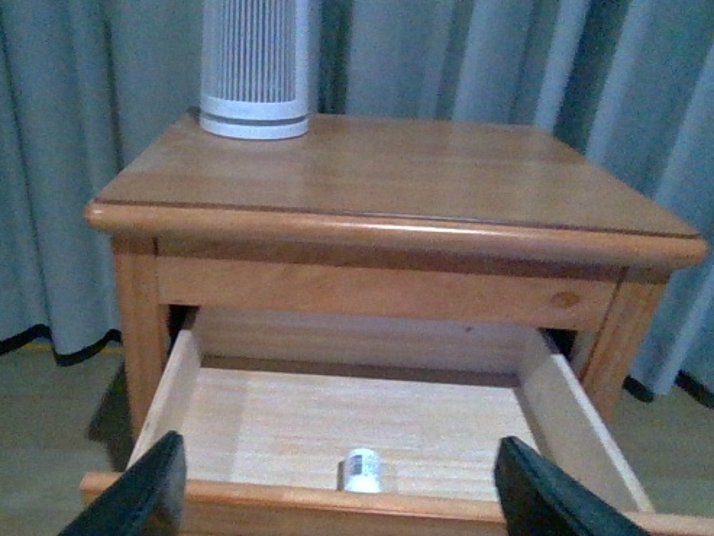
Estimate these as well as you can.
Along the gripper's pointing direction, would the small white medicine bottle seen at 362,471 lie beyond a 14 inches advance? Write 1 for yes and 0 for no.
0
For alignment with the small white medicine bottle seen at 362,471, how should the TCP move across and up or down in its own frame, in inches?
right: 1.9; down: 9.4
